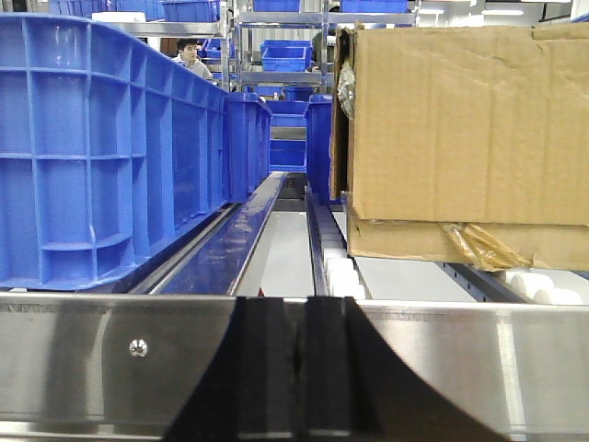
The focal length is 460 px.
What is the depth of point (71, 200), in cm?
28.1
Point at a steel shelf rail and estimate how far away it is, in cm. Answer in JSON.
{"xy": [110, 354], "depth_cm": 21.0}
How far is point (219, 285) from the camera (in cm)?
30.4
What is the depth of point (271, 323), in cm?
9.9
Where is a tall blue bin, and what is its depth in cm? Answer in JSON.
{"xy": [101, 146], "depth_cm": 28.9}
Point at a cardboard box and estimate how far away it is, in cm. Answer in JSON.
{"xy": [460, 137], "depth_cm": 37.1}
